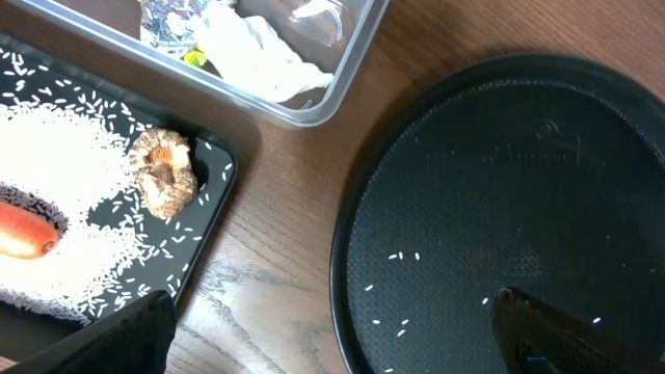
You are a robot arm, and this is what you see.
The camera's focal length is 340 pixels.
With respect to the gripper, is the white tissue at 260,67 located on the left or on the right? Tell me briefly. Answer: Left, judging by the image.
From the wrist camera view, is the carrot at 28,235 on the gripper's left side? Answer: yes
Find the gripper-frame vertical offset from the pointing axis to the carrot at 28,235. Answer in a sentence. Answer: The gripper's vertical error to the carrot at 28,235, expressed in its own frame, is 2.3 inches down.
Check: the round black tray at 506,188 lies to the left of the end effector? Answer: no
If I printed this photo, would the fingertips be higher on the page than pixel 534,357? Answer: Yes.
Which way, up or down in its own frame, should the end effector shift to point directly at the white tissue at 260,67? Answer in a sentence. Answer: In gripper coordinates, the vertical direction toward the white tissue at 260,67 is up.
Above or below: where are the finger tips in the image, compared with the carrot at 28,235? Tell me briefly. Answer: The finger tips appear below the carrot at 28,235 in the image.
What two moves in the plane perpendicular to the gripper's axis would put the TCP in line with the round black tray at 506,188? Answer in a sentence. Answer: It's 5.8 inches to the right and 2.2 inches down.
